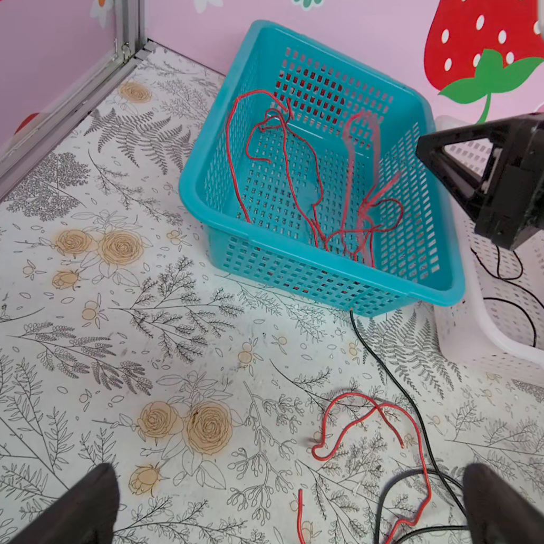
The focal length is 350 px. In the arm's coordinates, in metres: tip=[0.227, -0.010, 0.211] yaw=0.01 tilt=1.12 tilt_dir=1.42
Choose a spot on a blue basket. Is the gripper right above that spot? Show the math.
Blue basket: pixel (429, 252)
Going straight down, the gripper lands at: (197, 530)
Offset right in the image ≈ 0.191 m
Offset up in the image ≈ 0.220 m
Image right, in the arm's axes = (cos(yaw), sin(yaw)) = (cos(0.01), sin(0.01)) = (1.000, 0.010)
Image up, in the arm's axes = (-sin(yaw), cos(yaw)) = (-0.010, 1.000)
Move = offset right · image right + offset up · image up = 0.191 · (1.000, 0.010) + 0.220 · (-0.010, 1.000) = (0.189, 0.222) m
Goal = tip + move = (0.227, -0.010) + (0.189, 0.222) = (0.416, 0.212) m
Distance to move = √(0.189² + 0.222²) = 0.292 m
Lined up (within 0.02 m)? 0.292 ≥ 0.02, so no
